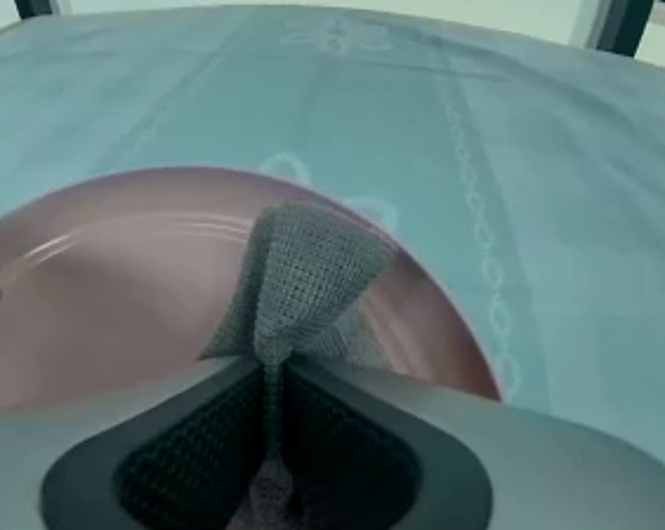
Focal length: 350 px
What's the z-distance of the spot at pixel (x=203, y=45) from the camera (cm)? 36.9 cm.
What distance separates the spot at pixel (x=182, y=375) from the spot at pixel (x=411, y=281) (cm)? 9.7 cm.
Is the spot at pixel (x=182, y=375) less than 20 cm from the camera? Yes.
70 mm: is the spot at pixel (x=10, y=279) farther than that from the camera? Yes.
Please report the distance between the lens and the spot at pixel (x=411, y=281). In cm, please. 15.3 cm.
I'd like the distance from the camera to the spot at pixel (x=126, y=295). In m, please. 0.158 m.
